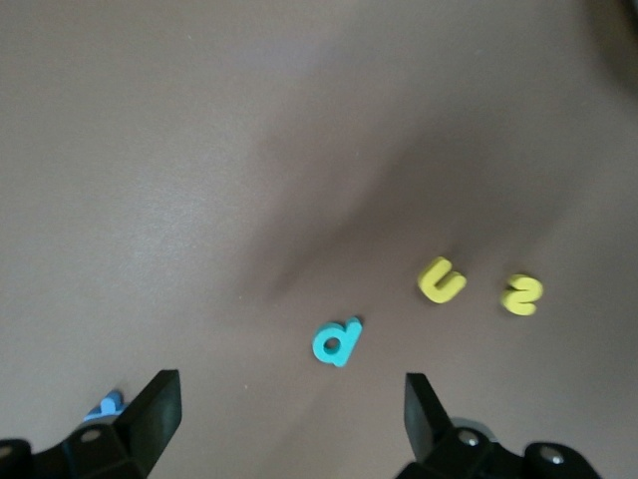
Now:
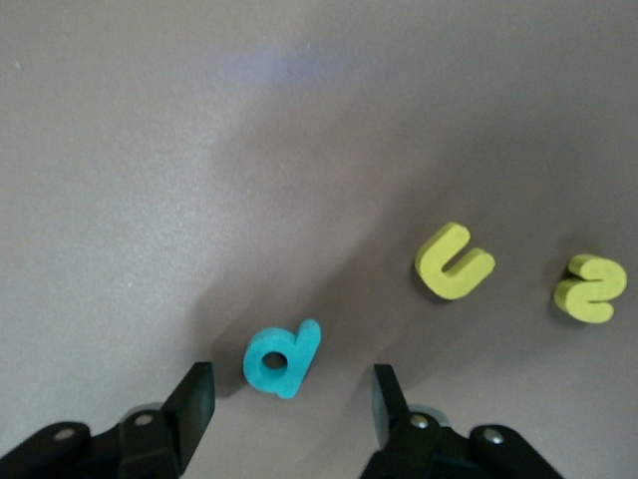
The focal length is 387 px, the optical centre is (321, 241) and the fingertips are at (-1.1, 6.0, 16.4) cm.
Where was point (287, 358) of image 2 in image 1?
[340, 341]
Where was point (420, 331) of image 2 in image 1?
[421, 323]
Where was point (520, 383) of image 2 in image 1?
[482, 354]
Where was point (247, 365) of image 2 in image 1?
[315, 345]
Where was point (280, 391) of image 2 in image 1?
[335, 362]
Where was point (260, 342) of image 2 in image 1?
[324, 331]
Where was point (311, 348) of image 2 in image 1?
[355, 335]
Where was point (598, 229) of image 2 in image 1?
[526, 258]
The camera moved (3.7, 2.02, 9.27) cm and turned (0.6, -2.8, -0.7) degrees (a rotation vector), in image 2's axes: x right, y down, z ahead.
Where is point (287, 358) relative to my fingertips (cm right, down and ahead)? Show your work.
Same point in image 1: (340, 341)
Lens distortion: small
Corrected for the turn = (340, 341) rotated by (-0.6, 2.8, 0.7) degrees = (358, 346)
Parallax in x = 358 - 287 = 71 px
Pixels from centre = 358 - 321 = 37 px
Depth = (focal length * move right - pixels from centre * move ahead) / parallax = (387 * 3.7 - 37 * 9.27) / 71 = (1431.9 - 342.99) / 71 = 1088.91 / 71 = 15.3 cm
Right of the camera = (x - centre x) * depth / focal length = (287 - 321) * 15.3 / 387 = -1.3 cm
Down from the camera = (y - centre y) * depth / focal length = (358 - 241) * 15.3 / 387 = 4.6 cm
From the fingertips = (right, down, depth) - fingertips = (-1.3, 4.6, 15.3) - (-1.1, 6.0, 16.4) = (-0.2, -1.4, -1.1) cm
Between the fingers? maybe
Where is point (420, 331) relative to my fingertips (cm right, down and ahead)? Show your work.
Same point in image 1: (421, 323)
Lens distortion: small
Corrected for the turn = (421, 323) rotated by (-0.6, 2.8, 0.7) degrees = (441, 330)
Parallax in x = 441 - 420 = 21 px
Pixels from centre = 441 - 321 = 120 px
Depth = (focal length * move right - pixels from centre * move ahead) / parallax = (387 * 3.7 - 120 * 9.27) / 21 = (1431.9 - 1112.4) / 21 = 319.5 / 21 = 15.2 cm
Right of the camera = (x - centre x) * depth / focal length = (420 - 321) * 15.2 / 387 = 3.9 cm
Down from the camera = (y - centre y) * depth / focal length = (331 - 241) * 15.2 / 387 = 3.5 cm
From the fingertips = (right, down, depth) - fingertips = (3.9, 3.5, 15.2) - (-1.1, 6.0, 16.4) = (5.0, -2.5, -1.2) cm
Between the fingers? no
